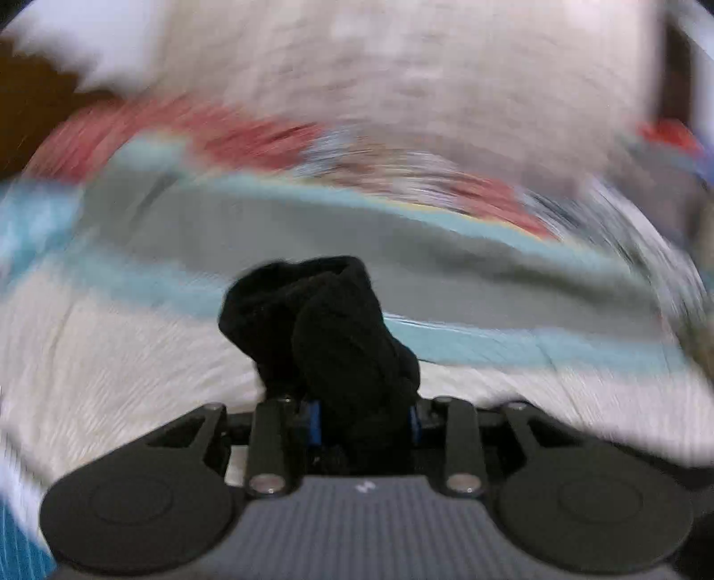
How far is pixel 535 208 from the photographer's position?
889 millimetres

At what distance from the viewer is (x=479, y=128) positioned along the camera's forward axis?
1.063 m

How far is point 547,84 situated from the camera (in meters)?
0.923

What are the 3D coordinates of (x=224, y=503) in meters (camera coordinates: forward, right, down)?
(0.048, -0.025, 0.036)

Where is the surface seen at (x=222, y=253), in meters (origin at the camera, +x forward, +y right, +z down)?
(0.465, -0.214, -0.073)

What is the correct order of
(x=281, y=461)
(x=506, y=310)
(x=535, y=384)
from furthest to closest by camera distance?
(x=506, y=310) → (x=535, y=384) → (x=281, y=461)

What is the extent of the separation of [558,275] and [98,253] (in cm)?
84.2

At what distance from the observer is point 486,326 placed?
452 mm

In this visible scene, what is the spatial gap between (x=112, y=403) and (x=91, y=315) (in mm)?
165

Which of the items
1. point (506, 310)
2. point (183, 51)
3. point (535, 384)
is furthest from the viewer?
point (183, 51)

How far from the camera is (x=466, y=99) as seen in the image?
3.288 feet

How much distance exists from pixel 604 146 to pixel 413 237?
1191mm

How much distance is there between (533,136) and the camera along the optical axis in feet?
3.466

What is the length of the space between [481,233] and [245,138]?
0.669 metres

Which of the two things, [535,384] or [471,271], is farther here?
[471,271]

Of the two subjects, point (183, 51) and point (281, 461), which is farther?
point (183, 51)

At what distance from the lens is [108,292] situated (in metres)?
0.355

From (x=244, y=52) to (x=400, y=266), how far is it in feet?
3.357

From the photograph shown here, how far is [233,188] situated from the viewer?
0.530 metres

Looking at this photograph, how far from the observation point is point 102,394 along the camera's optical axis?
228 mm

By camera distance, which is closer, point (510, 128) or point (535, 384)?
point (535, 384)

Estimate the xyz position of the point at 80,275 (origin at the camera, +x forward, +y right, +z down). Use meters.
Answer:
(0.365, -0.431, -0.039)

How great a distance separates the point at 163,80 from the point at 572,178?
1715mm
